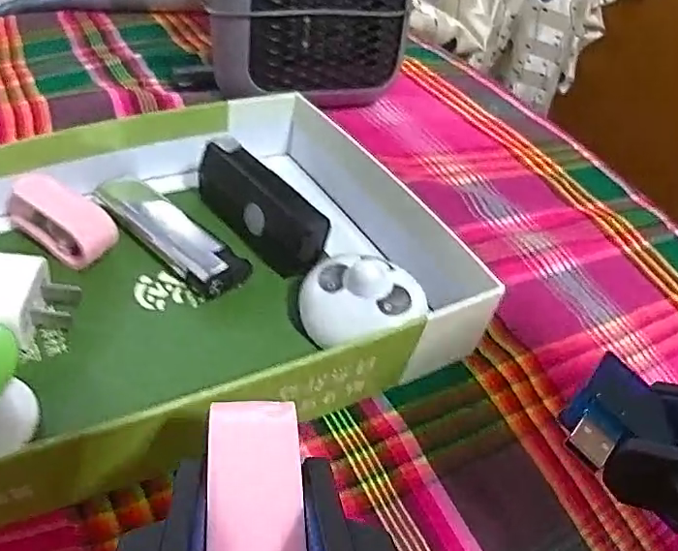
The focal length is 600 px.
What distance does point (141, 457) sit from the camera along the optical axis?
14.7cm

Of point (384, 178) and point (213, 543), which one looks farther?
point (384, 178)

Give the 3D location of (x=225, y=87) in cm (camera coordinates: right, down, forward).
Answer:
(-6.1, -10.6, 31.9)

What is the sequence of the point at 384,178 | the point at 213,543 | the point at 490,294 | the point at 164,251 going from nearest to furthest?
the point at 213,543 → the point at 490,294 → the point at 164,251 → the point at 384,178

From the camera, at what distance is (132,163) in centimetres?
25.1

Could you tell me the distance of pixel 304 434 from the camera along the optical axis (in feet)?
0.597

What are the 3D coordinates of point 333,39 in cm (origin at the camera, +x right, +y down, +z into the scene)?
(0.0, -13.1, 31.3)

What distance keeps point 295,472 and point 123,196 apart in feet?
0.546

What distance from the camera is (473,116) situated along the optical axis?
1.284ft

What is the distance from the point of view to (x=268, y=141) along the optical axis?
0.944 ft

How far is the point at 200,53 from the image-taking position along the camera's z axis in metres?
0.393

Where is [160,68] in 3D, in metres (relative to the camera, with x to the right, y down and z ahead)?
(-0.113, -0.138, 0.363)

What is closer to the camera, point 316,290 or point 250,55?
point 316,290

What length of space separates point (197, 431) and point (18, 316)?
7.2 centimetres

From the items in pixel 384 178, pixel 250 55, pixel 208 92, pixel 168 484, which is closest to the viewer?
pixel 168 484

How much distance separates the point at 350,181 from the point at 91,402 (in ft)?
0.480

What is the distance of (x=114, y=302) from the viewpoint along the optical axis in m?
0.205

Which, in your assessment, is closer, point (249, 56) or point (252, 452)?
point (252, 452)

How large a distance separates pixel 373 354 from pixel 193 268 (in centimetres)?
7.7

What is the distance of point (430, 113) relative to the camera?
1.245 feet

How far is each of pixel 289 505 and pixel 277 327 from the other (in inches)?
4.43

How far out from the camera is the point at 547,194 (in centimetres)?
32.8

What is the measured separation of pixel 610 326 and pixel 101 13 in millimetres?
449
